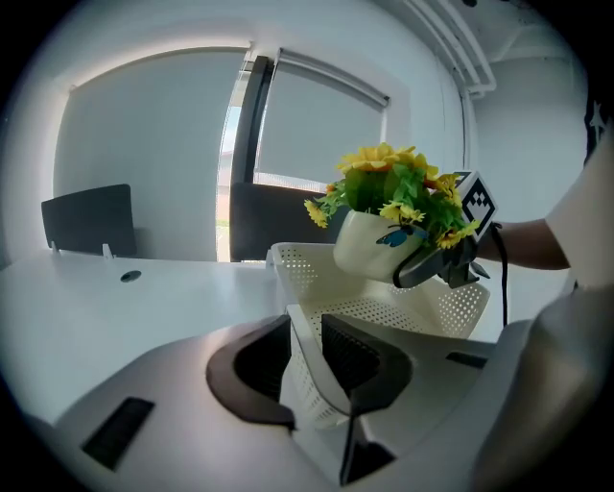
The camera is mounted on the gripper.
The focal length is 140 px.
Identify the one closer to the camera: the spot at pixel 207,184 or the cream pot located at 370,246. The cream pot located at 370,246.
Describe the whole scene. In a bright room with covered windows, a gripper holds a pale pot of yellow flowers over a perforated white basket. Another gripper's dark jaws are at the near side of the basket, which sits by a white table. A person's arm reaches in from the right, and dark panels stand along the far edge of the table.
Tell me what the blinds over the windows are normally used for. Blocking or reducing sunlight
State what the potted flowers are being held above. The potted flowers are being held above a perforated plastic basket.
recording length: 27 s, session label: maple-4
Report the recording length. 27 seconds
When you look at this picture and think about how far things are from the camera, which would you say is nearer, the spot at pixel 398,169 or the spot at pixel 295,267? The spot at pixel 398,169.
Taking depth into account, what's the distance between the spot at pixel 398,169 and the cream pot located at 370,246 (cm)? 7.8 cm.
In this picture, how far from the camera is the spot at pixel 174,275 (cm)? 31.3 cm.
